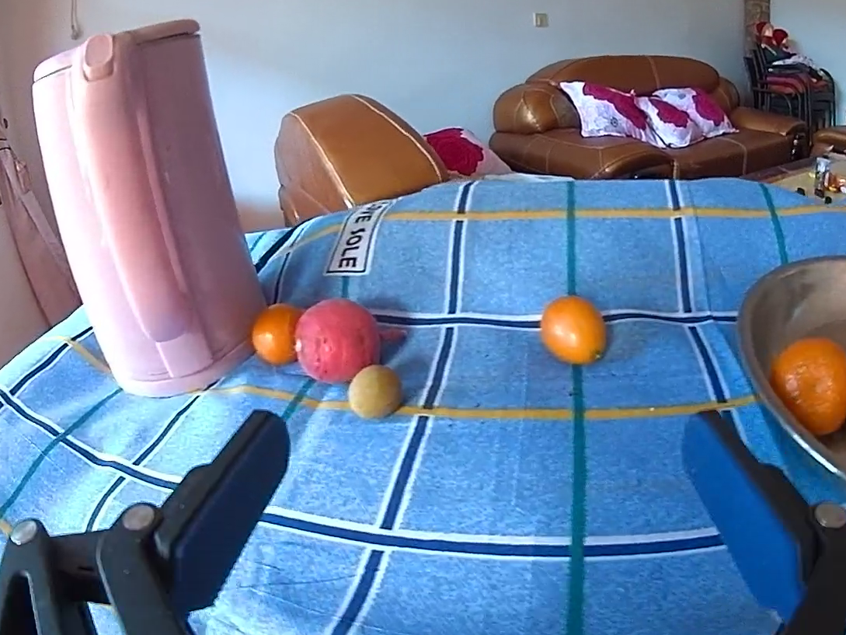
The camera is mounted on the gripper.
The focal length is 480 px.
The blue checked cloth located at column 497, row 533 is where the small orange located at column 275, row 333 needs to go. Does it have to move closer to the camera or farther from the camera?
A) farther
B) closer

B

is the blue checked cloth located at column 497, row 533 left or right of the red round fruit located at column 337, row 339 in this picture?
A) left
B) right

B

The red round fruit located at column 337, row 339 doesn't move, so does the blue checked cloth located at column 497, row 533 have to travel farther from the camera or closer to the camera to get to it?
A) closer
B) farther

B

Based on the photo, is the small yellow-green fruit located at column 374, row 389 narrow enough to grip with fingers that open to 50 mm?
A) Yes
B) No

A

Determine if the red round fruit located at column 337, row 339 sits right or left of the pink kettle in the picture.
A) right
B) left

A

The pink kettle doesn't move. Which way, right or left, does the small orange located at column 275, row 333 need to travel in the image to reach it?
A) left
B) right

A

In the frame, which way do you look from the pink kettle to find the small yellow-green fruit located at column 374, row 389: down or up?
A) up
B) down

B

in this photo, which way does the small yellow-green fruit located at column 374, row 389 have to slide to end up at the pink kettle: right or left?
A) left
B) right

A

